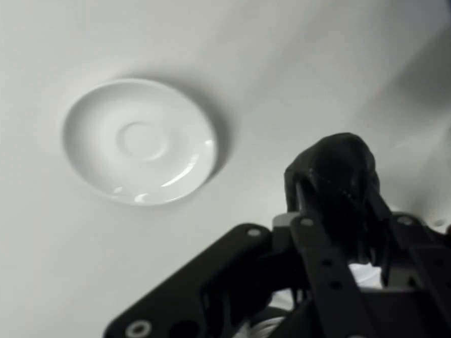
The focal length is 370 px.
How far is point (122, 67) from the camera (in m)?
0.28
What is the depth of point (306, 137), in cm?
35.0
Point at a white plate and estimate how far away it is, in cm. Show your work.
Pixel: (138, 135)
Opposite edges: (89, 91), (190, 192)
Apparent size = sqrt((190 - 89)^2 + (192 - 91)^2) = 143 px
Physical size: about 11.9 cm
Distance from the camera = focal length * physical size / apparent size = 370 * 11.9 / 143 = 30.8 cm
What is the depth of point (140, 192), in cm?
33.6
